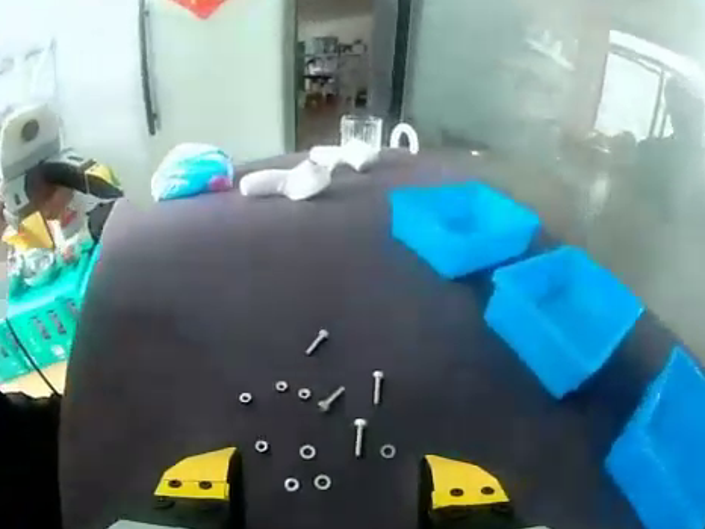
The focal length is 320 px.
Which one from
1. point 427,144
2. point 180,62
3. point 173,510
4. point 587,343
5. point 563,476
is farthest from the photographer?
point 180,62

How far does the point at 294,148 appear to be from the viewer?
5.455 feet

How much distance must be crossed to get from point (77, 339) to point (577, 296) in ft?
1.795

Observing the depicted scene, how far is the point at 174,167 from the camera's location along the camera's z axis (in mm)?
457

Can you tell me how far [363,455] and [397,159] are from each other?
0.601 meters

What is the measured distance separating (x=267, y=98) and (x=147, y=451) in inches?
65.18

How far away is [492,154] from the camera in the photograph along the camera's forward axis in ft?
1.933

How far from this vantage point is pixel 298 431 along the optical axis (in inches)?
7.34

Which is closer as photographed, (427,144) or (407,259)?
(407,259)

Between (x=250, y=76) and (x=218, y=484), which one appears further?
(x=250, y=76)

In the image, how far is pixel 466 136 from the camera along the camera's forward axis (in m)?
0.635

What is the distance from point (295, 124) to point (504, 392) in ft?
5.477

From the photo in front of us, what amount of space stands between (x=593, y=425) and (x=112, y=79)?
1945 millimetres

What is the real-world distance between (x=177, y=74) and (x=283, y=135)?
67.1 centimetres

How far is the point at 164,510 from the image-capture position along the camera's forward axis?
55mm

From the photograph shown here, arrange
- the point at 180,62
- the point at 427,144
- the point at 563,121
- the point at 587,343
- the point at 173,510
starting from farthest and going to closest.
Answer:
the point at 180,62, the point at 427,144, the point at 563,121, the point at 587,343, the point at 173,510

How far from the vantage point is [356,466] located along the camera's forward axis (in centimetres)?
16.9

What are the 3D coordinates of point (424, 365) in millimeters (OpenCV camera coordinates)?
(57, 77, 237)

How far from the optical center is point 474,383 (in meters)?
0.225

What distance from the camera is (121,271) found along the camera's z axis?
31.5 cm

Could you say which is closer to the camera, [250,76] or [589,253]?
[589,253]

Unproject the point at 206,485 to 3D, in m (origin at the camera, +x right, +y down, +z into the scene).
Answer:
(-0.043, 0.064, 0.070)

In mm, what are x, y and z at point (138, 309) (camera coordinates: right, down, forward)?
(-214, 39, 267)
